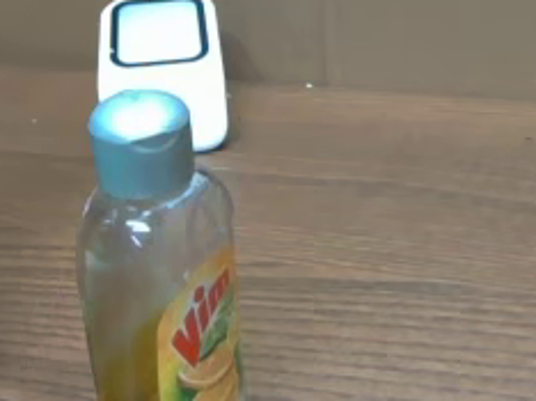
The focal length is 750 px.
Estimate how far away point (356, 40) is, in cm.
63.3
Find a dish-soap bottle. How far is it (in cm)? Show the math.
Position in the image: (159, 273)
Endpoints: (84, 318), (237, 302)
Size in the image = √((237 − 84)² + (318 − 302)²) = 154 px
Real size ≈ 5.1 cm
Depth = focal length × real size / size in the image = 750 × 5.1 / 154 = 24.8 cm
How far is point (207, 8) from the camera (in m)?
0.587
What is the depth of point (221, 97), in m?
0.539
